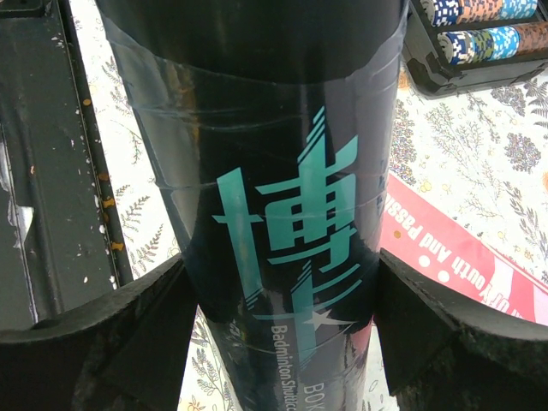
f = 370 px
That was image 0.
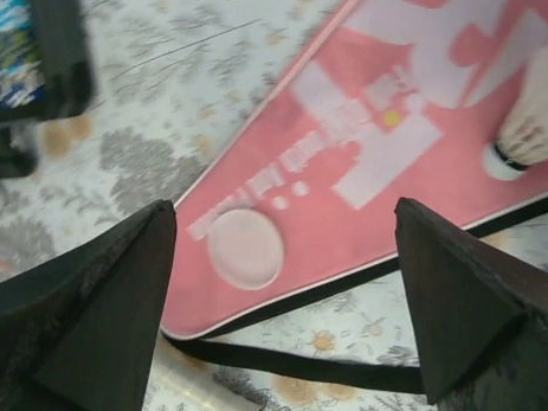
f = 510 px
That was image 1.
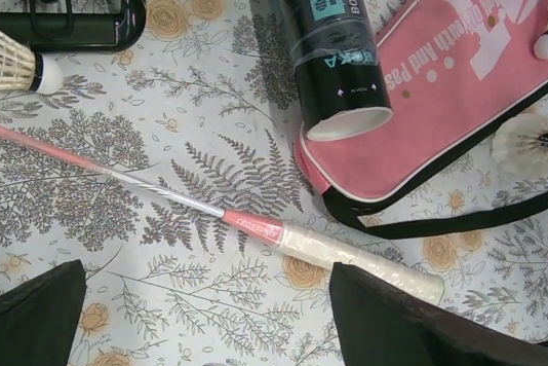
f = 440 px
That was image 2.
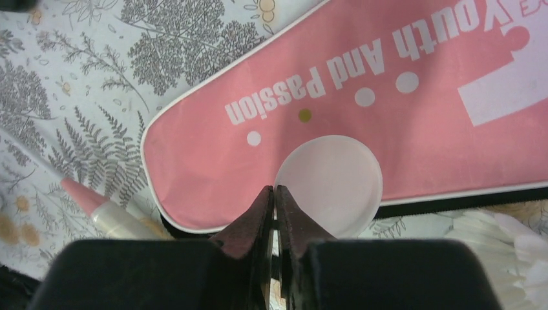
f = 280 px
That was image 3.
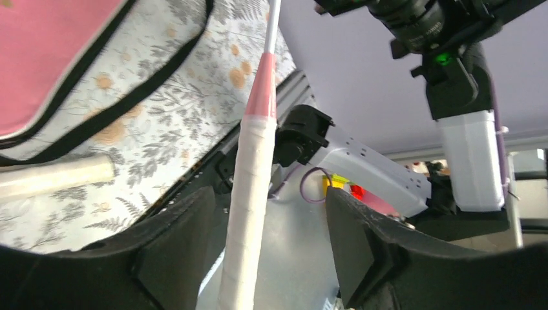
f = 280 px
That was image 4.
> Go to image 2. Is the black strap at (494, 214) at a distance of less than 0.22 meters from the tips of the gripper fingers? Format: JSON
{"value": false}
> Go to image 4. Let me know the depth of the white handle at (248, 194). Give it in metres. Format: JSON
{"value_m": 0.185}
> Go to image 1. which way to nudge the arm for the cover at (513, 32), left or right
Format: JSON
{"value": "right"}
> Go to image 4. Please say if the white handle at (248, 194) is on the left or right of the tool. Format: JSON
{"value": "left"}
